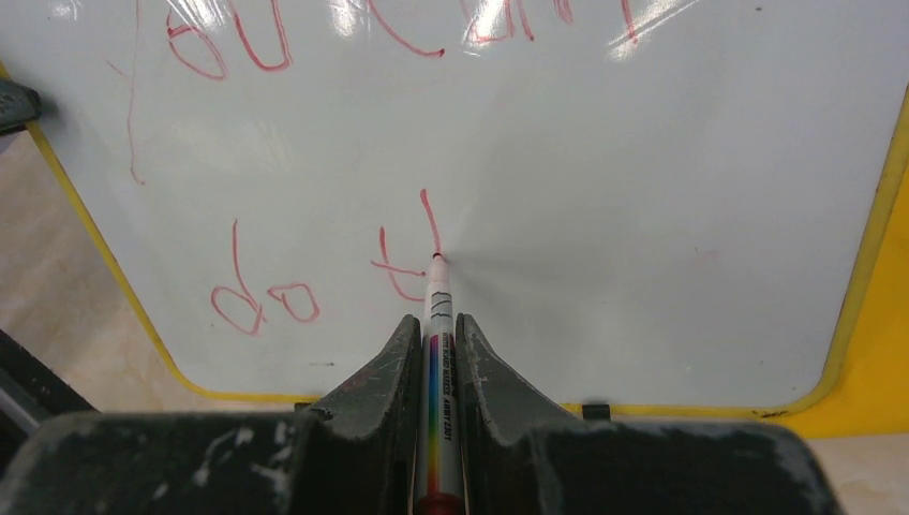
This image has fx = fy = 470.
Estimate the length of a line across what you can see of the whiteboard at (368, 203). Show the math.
Physical size ≈ 33.7 cm
Opposite edges: (84, 203), (870, 203)
Size in pixels = 870 − 84 = 786 px
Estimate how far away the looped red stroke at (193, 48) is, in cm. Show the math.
Physical size ≈ 2.8 cm
Opposite edges: (166, 27), (227, 74)
Size in pixels = √((227 − 166)² + (74 − 27)²) = 77 px
Distance from the camera = focal length × physical size ÷ size in pixels = 470 × 2.8 ÷ 77 = 17.1 cm
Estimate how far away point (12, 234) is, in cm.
44.7
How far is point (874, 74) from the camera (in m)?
0.141
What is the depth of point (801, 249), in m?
0.172
